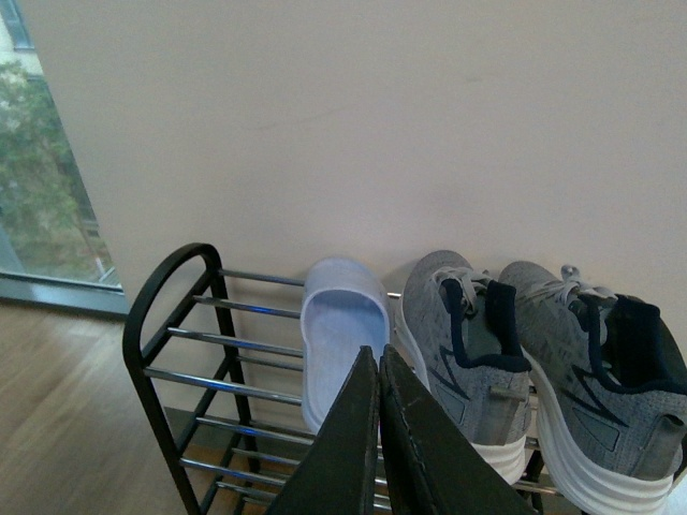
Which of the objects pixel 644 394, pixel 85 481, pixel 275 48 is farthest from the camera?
pixel 85 481

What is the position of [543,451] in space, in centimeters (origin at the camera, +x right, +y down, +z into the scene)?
(16.1, 15.3, 34.2)

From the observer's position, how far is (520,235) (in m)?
0.47

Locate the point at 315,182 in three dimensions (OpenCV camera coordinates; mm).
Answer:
(-32, -90, 482)

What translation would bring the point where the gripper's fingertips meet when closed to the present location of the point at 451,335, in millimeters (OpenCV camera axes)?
(75, 34, 228)

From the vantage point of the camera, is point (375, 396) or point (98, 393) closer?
point (375, 396)

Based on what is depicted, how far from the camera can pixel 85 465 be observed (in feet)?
3.31

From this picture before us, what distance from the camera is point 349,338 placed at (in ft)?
1.43

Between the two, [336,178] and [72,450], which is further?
[72,450]

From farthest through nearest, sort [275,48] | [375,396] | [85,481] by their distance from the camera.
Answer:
[85,481]
[275,48]
[375,396]

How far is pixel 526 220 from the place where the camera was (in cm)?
46.1

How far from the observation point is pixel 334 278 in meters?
0.43

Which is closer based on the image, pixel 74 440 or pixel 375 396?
pixel 375 396

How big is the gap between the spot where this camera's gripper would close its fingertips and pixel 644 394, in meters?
0.24

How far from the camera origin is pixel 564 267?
0.38m

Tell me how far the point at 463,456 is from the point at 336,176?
0.43 meters

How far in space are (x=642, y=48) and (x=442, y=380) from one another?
1.069 ft

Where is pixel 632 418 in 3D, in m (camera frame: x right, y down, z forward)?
(0.179, 0.097, 0.263)

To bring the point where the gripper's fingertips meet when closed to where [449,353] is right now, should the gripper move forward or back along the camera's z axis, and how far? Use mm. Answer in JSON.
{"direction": "forward", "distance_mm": 220}

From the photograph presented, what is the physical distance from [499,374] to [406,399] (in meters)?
0.21

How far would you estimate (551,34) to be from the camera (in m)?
0.36

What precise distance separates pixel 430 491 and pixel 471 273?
1.112 ft

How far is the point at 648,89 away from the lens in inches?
14.72

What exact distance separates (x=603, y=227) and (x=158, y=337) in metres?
0.48

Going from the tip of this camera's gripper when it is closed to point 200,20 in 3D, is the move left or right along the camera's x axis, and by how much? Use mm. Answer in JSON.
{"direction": "left", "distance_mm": 147}

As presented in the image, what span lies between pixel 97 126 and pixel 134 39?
0.394 feet

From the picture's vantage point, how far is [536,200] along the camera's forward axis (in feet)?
1.47
